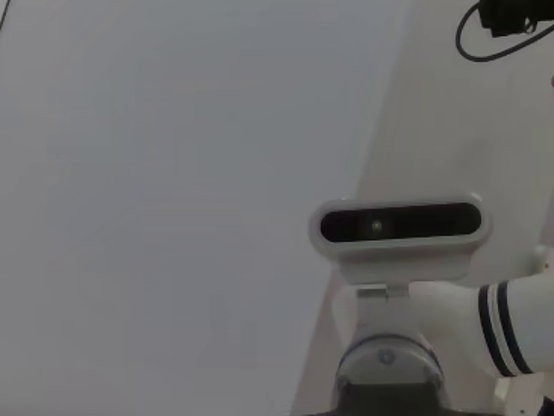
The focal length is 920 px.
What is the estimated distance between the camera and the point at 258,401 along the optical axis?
880 mm

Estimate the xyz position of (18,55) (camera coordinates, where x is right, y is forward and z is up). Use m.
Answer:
(-0.256, 0.900, 0.152)

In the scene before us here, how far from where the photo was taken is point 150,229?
35.00 inches

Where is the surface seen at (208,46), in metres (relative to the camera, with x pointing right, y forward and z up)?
(-0.068, 0.905, 0.161)

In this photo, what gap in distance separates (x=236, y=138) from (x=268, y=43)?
3.97 inches

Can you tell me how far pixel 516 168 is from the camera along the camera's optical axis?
5.952 ft

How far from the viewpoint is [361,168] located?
2.932 ft

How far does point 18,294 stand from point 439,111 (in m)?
1.130

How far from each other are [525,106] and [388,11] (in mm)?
993

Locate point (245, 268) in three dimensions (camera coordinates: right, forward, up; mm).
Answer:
(-30, 887, -58)

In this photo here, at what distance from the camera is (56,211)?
2.922 feet

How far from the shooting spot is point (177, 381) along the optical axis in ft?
2.886

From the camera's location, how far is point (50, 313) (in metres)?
0.884

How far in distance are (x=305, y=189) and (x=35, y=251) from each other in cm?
26.8

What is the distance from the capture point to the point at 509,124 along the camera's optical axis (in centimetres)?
182.7

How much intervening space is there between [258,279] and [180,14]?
27.3 cm

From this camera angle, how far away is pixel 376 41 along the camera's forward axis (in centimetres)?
90.8

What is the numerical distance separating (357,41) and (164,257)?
28.5 centimetres
